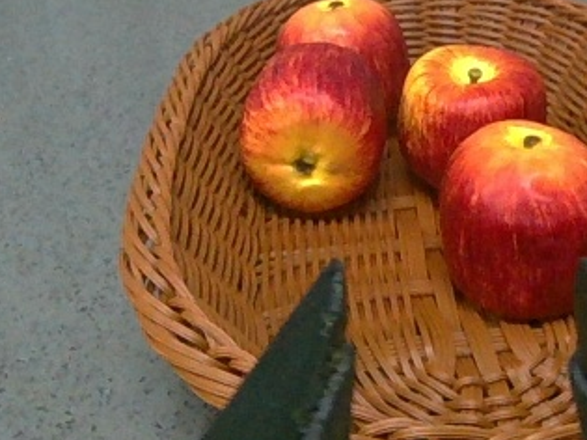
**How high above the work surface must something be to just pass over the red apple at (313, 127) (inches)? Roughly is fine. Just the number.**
3

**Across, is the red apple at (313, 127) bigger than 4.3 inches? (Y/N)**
N

